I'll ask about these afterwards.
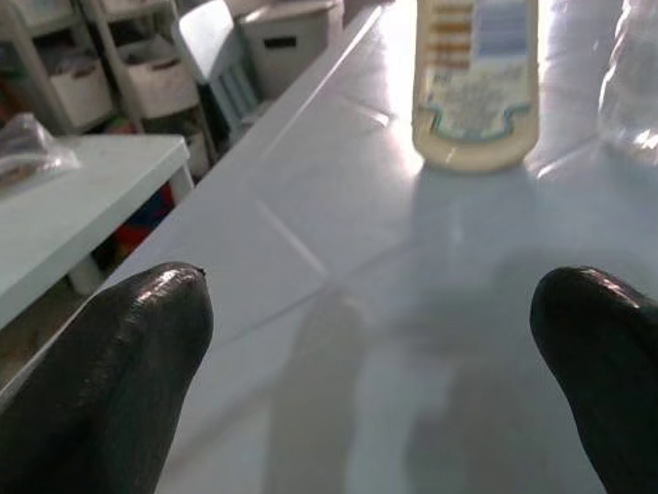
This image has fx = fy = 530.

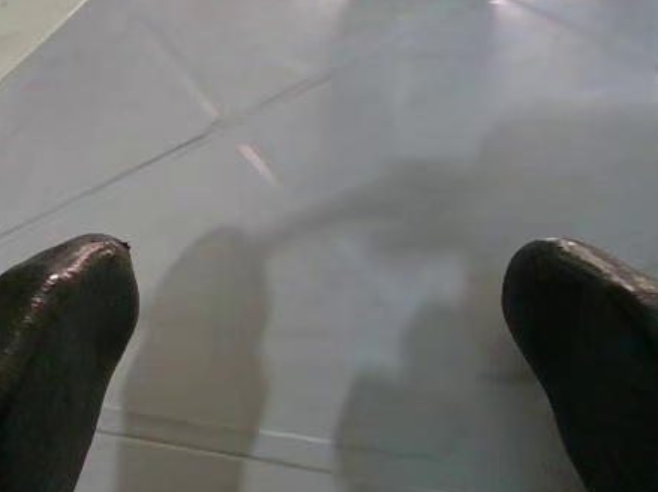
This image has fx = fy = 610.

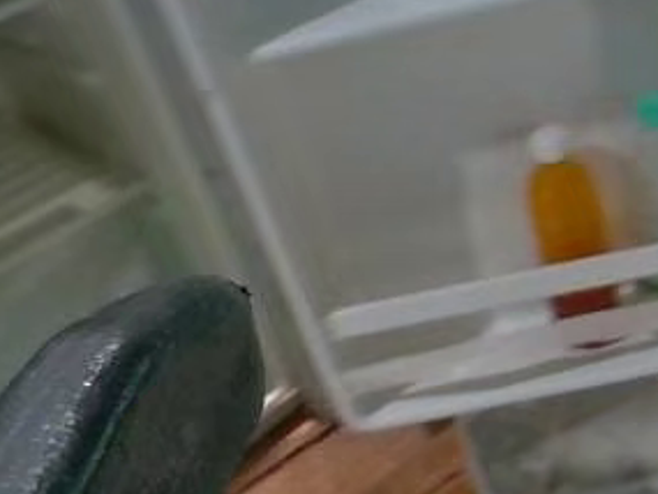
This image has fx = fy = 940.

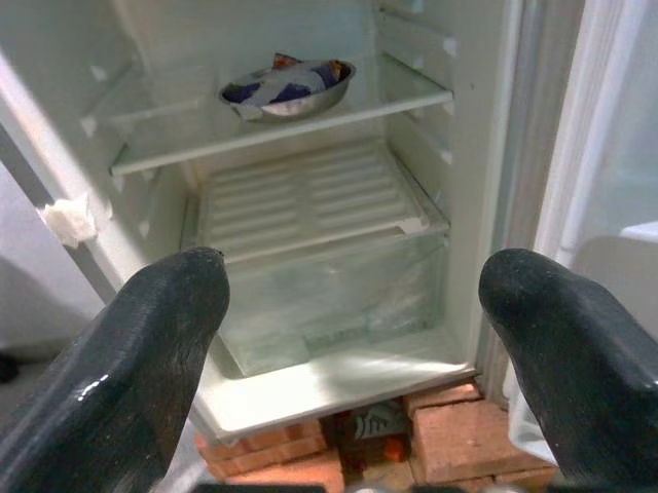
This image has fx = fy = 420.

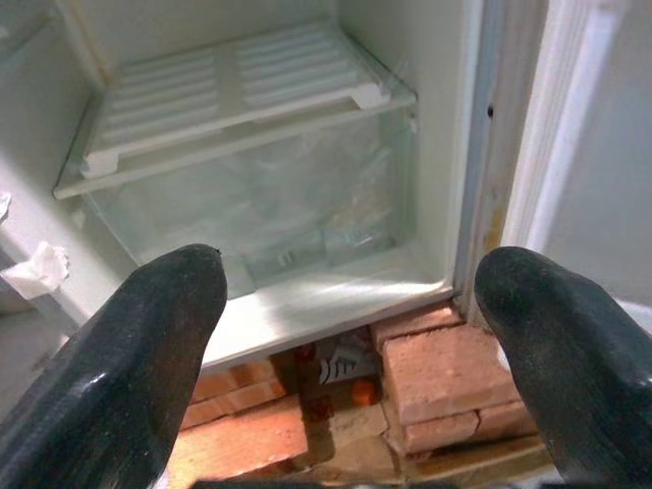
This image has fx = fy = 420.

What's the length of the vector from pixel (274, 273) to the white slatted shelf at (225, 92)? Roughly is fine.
I'd say 233 mm.
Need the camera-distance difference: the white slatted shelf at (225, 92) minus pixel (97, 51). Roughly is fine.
Looks like -92 mm.
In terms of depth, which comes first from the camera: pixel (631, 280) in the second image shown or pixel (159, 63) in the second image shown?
It's pixel (631, 280) in the second image shown.
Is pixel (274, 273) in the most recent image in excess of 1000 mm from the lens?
no
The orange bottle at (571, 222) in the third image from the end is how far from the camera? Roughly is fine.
About 717 mm.
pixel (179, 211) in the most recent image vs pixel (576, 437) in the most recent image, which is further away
I'd go with pixel (179, 211) in the most recent image.
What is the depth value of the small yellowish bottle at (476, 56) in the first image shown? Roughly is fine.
Approximately 224 mm.
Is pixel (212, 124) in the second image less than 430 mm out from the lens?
yes
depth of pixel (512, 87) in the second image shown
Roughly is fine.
Maybe 177 mm.
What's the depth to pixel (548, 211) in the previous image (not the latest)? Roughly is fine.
Roughly 330 mm from the viewpoint.
